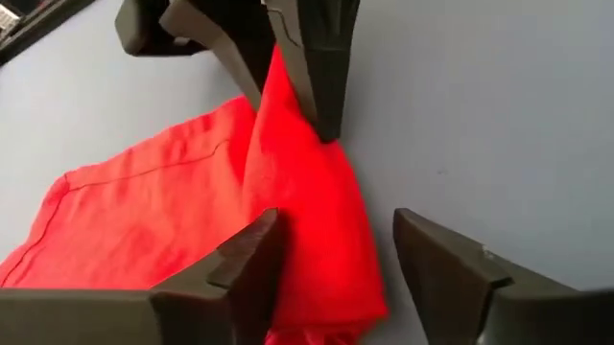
Q: How much more remote from the camera is pixel <137, 175> than pixel <434, 173>?
A: The front-to-back separation from pixel <434, 173> back to pixel <137, 175> is 8.4 cm.
Q: How much more remote from the camera is pixel <376, 40> than pixel <288, 275>?
A: The front-to-back separation from pixel <288, 275> back to pixel <376, 40> is 5.0 cm.
Q: How far into the scene is pixel <594, 141>, counting from the camera?
A: From where the picture was taken, pixel <594, 141> is about 9.7 cm away.
